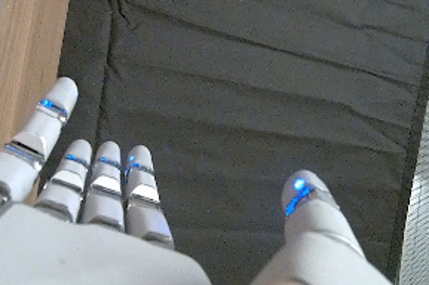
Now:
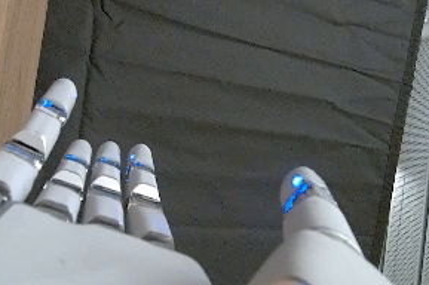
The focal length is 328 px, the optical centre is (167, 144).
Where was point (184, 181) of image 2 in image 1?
[196, 183]
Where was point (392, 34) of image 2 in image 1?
[409, 38]
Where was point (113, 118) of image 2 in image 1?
[128, 119]
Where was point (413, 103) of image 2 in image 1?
out of view
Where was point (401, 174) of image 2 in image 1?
[419, 178]
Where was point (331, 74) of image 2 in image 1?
[347, 77]
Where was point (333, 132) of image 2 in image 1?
[349, 136]
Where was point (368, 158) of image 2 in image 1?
[385, 161]
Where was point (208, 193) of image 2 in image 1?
[223, 195]
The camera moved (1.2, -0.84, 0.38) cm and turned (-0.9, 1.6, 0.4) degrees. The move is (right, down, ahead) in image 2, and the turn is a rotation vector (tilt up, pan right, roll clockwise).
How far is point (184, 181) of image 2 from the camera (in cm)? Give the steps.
In image 1: (196, 183)
Lens distortion: small
Without the rotation = (196, 183) rotated by (0.9, -1.6, -0.4) degrees = (187, 178)
Parallax in x = 187 − 184 = 3 px, too small to triangulate
Depth by eye ≈ 67.8 cm
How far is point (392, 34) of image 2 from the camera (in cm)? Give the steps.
In image 1: (409, 38)
Lens distortion: small, but non-square pixels can throw off triangulation
Depth by eye ≈ 79.0 cm
